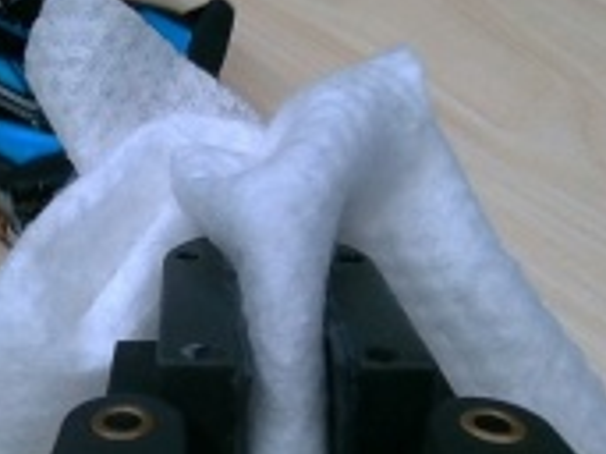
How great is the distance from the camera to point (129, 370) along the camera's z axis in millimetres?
77

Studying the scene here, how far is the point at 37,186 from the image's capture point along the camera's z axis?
0.548ft

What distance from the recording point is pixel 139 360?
79 millimetres

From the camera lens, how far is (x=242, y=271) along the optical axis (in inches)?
3.46

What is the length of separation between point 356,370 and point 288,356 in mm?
12

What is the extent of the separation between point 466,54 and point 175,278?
167 millimetres

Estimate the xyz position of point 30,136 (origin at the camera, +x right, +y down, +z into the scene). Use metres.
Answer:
(-0.064, -0.021, 0.173)

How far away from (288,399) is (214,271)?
18 mm

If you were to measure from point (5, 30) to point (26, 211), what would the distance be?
4.9cm

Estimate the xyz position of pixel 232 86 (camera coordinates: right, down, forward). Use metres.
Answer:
(-0.021, -0.041, 0.227)

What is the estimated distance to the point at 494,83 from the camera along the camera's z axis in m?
0.225

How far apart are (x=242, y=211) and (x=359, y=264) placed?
0.018m

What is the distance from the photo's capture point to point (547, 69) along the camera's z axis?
228mm

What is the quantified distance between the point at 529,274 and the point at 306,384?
0.116m

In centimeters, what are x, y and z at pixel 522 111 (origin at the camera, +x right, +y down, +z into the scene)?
(5.7, -3.1, 21.8)

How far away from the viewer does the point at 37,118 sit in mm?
175

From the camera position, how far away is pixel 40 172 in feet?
0.553

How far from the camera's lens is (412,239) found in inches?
3.98
